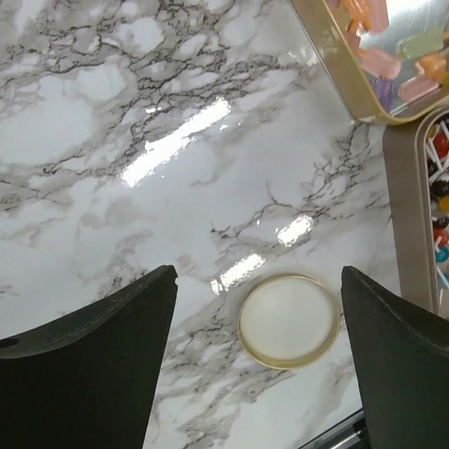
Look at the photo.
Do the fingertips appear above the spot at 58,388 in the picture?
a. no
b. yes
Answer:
b.
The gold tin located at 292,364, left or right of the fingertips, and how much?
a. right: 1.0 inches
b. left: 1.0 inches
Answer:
a.
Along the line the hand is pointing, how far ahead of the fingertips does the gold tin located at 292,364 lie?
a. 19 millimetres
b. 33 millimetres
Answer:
b.
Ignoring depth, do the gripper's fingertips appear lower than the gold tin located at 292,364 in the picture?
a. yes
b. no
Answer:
b.
